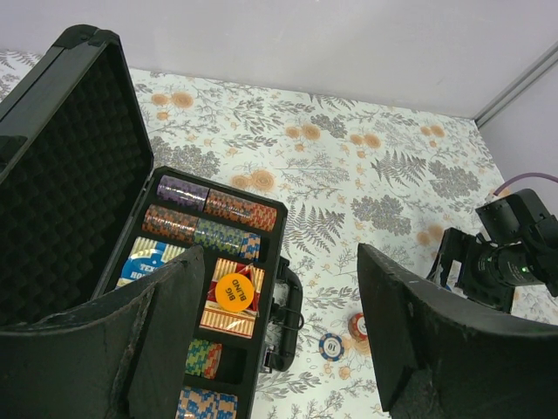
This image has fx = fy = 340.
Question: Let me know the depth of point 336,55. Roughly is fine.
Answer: 27 in

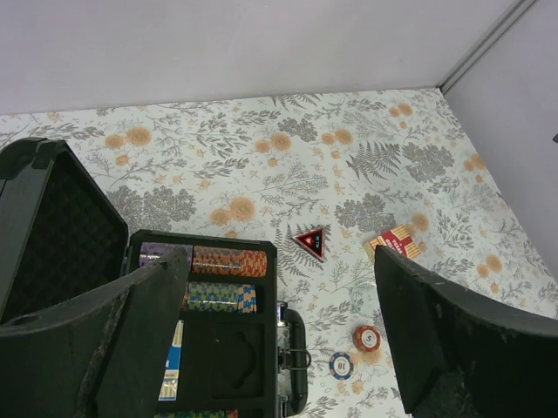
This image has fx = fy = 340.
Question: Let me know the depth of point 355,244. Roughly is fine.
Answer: 25 in

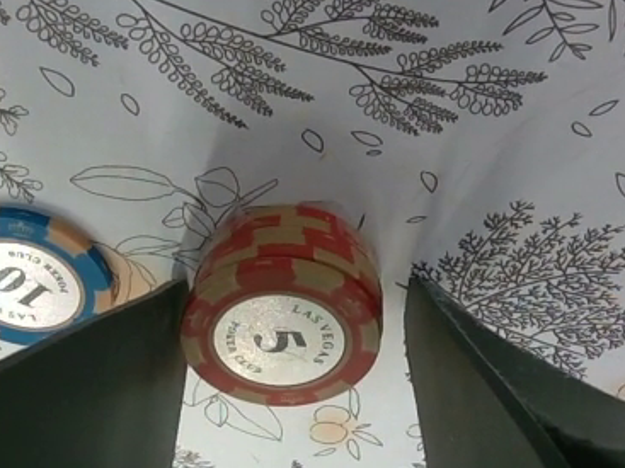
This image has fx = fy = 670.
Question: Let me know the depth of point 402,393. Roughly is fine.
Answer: 7 in

